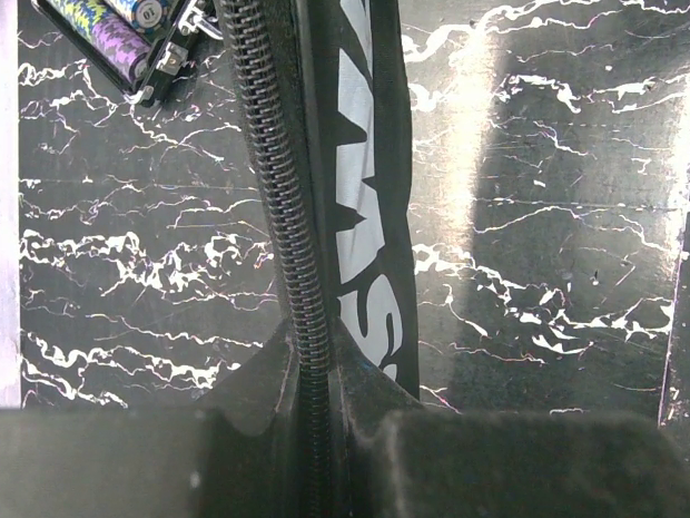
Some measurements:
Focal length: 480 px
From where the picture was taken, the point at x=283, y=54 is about 3.8 inches away.
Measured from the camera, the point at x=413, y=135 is 15.4 inches away.
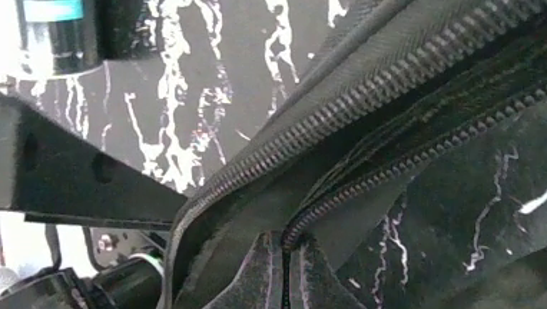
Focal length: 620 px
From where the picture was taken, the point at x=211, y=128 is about 16.1 inches away.
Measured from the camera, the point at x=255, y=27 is 14.0 inches away.
